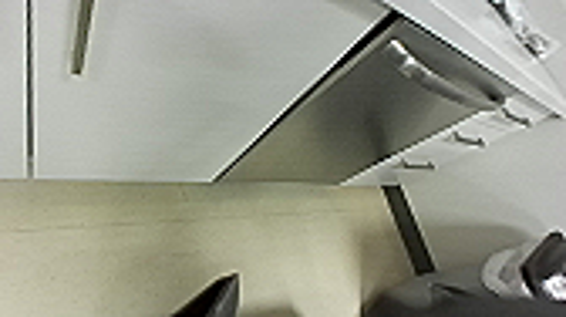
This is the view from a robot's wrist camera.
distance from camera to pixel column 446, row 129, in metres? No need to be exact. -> 1.05
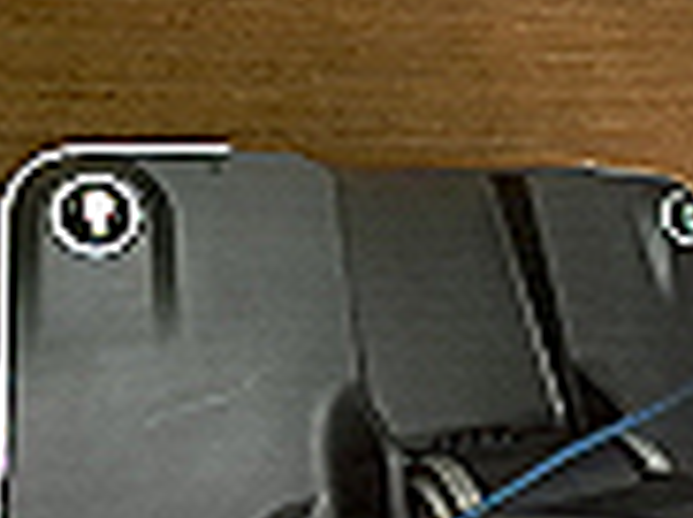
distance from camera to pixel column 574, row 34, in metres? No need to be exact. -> 0.95
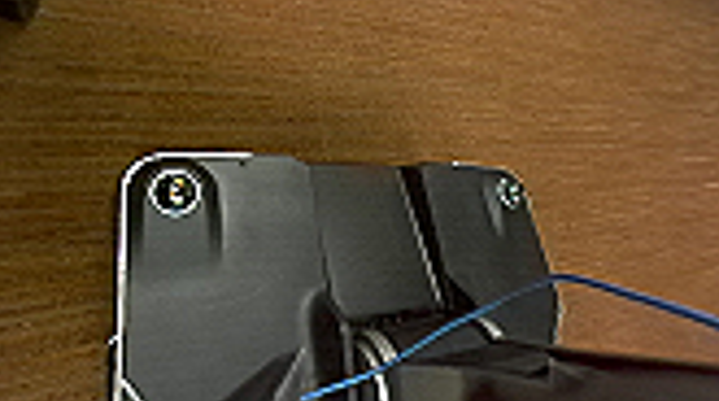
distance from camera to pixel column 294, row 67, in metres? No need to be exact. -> 0.88
